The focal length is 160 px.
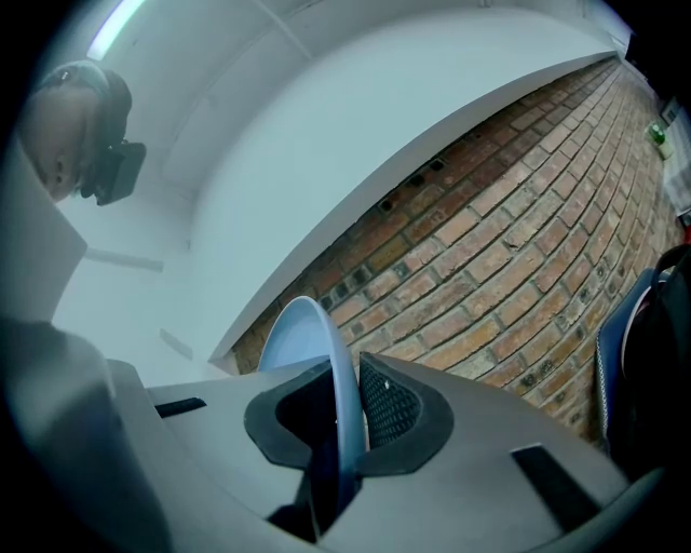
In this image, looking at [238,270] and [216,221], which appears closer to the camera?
[238,270]

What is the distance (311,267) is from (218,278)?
1.329 feet

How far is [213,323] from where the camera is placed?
580 mm

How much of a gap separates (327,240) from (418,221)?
0.797 feet

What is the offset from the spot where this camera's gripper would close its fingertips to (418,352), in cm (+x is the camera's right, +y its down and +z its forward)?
(17.5, 13.2, 25.0)

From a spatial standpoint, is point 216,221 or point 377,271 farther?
point 216,221

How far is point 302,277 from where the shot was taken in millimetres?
558

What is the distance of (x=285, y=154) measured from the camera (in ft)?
1.426

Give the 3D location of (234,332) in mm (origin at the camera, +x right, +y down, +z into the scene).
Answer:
(-468, 231, 575)

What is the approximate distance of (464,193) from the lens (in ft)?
1.118

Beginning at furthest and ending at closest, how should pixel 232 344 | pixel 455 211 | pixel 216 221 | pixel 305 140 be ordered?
pixel 232 344
pixel 216 221
pixel 305 140
pixel 455 211

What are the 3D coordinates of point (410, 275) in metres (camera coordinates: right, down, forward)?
(0.153, 0.000, 0.390)

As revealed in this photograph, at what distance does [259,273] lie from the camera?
0.436m

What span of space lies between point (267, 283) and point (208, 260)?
1.474 feet

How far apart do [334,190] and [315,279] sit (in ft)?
0.936

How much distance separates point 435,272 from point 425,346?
0.579ft

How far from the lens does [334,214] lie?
35.8 centimetres

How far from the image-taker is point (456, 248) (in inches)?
13.54

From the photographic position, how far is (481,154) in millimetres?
318

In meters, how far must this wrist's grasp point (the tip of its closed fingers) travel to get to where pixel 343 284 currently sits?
0.371

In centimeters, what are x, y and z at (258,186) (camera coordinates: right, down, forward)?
(-30.6, -30.4, 47.4)

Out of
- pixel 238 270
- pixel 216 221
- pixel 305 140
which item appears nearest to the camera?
pixel 305 140

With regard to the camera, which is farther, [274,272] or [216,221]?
[216,221]

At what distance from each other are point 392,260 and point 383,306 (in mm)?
120

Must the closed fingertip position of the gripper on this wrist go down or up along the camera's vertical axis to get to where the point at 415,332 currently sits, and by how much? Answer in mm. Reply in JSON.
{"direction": "down", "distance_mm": 82}

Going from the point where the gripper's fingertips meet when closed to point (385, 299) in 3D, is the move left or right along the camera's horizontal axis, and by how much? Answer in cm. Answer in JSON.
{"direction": "right", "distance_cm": 10.3}

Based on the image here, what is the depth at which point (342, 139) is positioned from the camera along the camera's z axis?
1.153 ft
